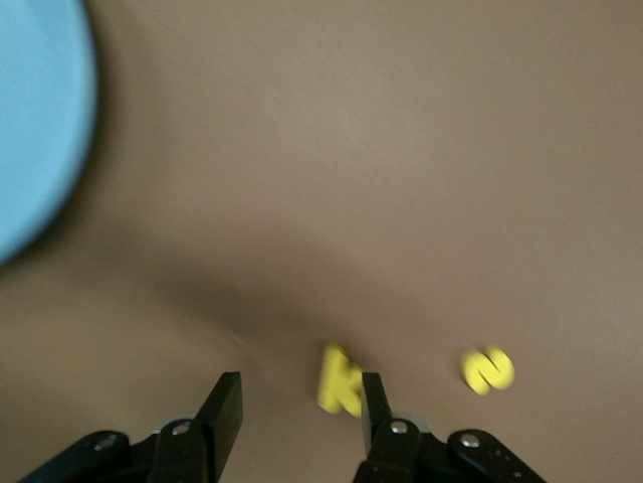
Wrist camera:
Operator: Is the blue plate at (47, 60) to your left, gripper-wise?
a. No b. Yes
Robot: b
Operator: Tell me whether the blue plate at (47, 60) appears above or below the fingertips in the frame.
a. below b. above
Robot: b
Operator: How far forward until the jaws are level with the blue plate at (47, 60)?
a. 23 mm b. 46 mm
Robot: a
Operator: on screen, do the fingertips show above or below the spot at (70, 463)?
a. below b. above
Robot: b
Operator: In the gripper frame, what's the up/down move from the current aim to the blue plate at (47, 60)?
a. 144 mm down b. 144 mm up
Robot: b
